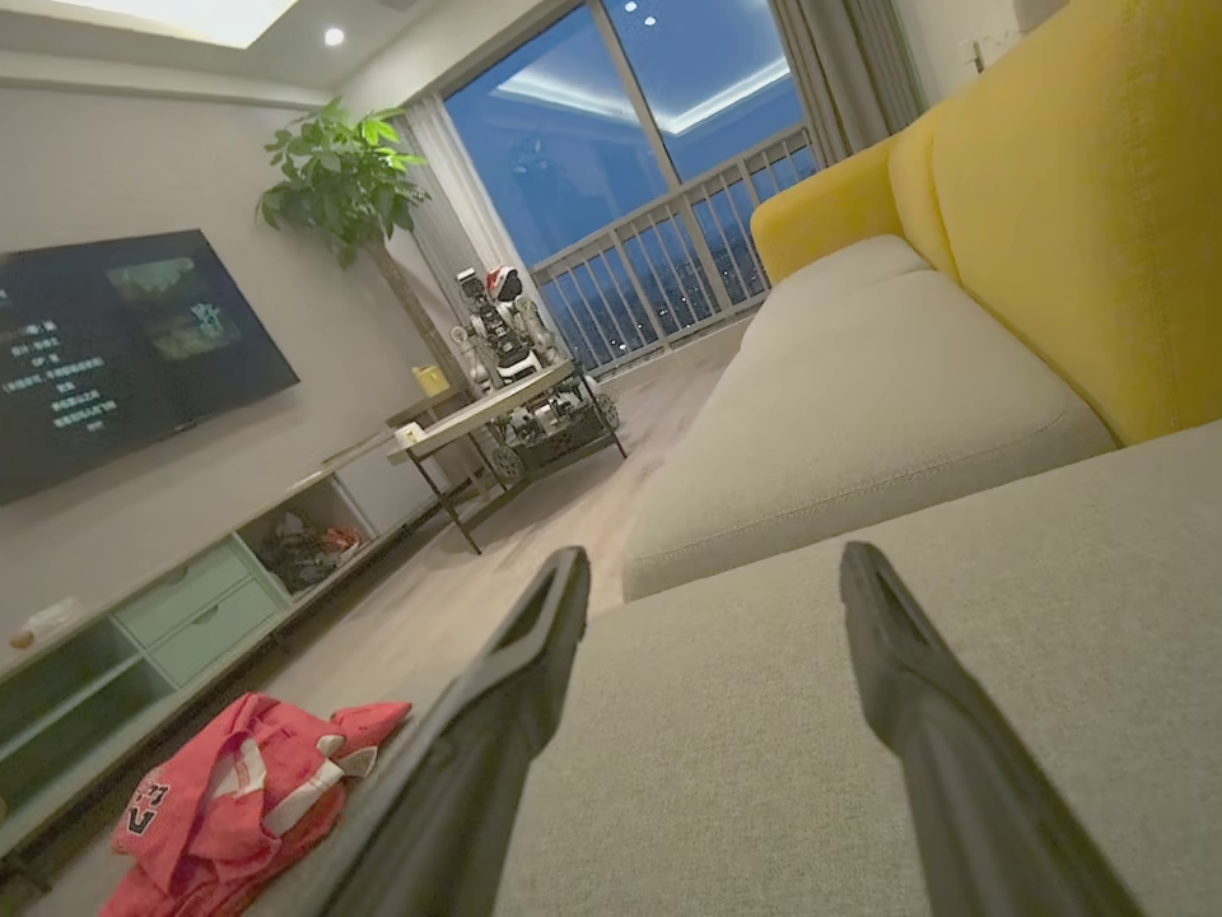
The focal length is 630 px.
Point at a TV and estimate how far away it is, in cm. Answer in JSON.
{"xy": [73, 348], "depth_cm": 204.2}
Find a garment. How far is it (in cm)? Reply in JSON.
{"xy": [237, 806], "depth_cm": 40.5}
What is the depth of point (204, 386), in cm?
241.7
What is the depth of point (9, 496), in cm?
178.7
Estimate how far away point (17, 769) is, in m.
1.586
